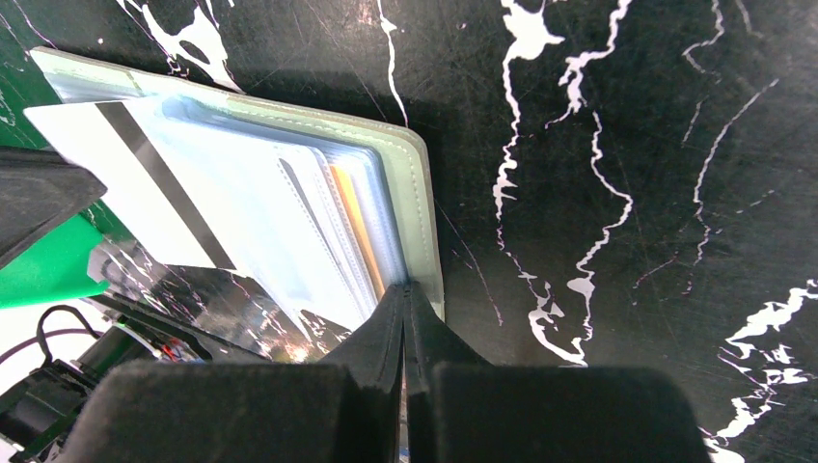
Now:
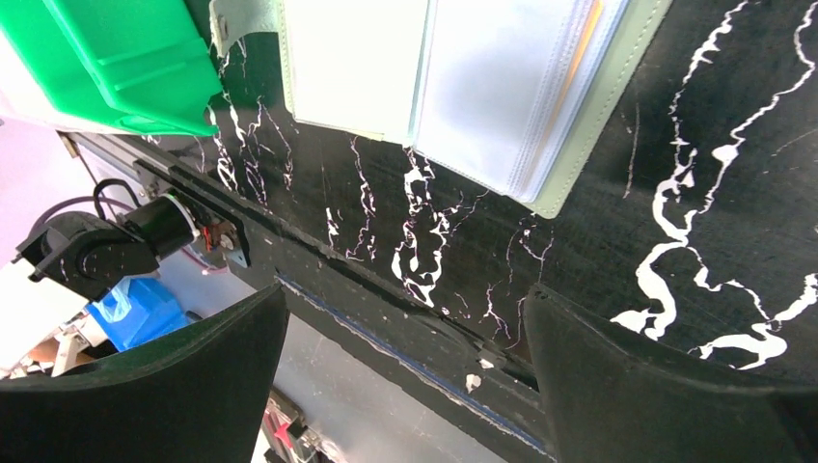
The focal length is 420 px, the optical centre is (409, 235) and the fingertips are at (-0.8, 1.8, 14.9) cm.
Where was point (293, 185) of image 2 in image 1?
[210, 311]
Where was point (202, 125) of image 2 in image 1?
[89, 287]
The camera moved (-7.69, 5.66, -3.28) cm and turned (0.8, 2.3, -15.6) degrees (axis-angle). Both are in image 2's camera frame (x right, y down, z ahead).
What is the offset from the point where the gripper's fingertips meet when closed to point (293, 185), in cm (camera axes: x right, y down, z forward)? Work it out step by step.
Same point in image 1: (210, 311)
Lens distortion: small
Corrected for the turn = (210, 311) rotated by (-0.8, -2.3, 15.6) degrees = (174, 259)
Parallax in x = 174 - 293 = -119 px
Pixels from centre = 174 - 409 = -235 px
Depth = (focal length · move right - pixels from centre · move ahead) / parallax = (420 · (-7.69) - (-235) · (-3.28)) / (-119) = (-3229.8 - 770.8) / (-119) = -4000.6 / (-119) = 33.6 cm
Right of the camera = (x - centre x) · depth / focal length = (293 - 409) · 33.6 / 420 = -9.3 cm
Down from the camera = (y - centre y) · depth / focal length = (185 - 235) · 33.6 / 420 = -4.0 cm
From the fingertips = (right, down, depth) - fingertips = (-9.3, -4.0, 33.6) - (-0.8, 1.8, 14.9) = (-8.5, -5.8, 18.7) cm
If I closed now, would that point be between the fingertips? no
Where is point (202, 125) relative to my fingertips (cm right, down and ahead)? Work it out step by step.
Same point in image 1: (89, 287)
Lens distortion: small
Corrected for the turn = (89, 287) rotated by (-0.8, -2.3, 15.6) degrees = (58, 201)
Parallax in x = 58 - 202 = -144 px
Pixels from centre = 58 - 409 = -351 px
Depth = (focal length · move right - pixels from centre · move ahead) / parallax = (420 · (-7.69) - (-351) · (-3.28)) / (-144) = (-3229.8 - 1151.28) / (-144) = -4381.08 / (-144) = 30.4 cm
Right of the camera ≈ -15.2 cm
Down from the camera ≈ -8.0 cm
From the fingertips = (right, down, depth) - fingertips = (-15.2, -8.0, 30.4) - (-0.8, 1.8, 14.9) = (-14.4, -9.8, 15.5) cm
If I closed now, would that point be between the fingertips? no
